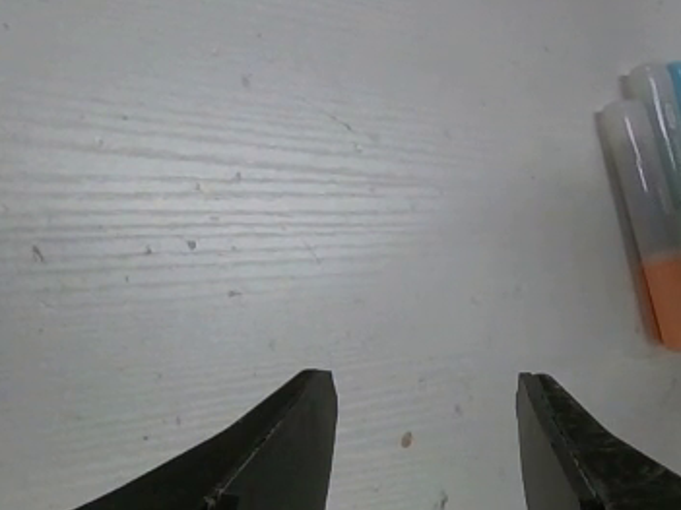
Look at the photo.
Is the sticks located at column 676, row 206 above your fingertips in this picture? Yes.
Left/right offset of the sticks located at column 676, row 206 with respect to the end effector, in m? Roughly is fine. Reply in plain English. For the sticks located at column 676, row 206: 0.11 m to the right.
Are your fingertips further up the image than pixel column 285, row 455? Yes.
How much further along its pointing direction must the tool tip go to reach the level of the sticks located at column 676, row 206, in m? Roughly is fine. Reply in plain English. Roughly 0.17 m.
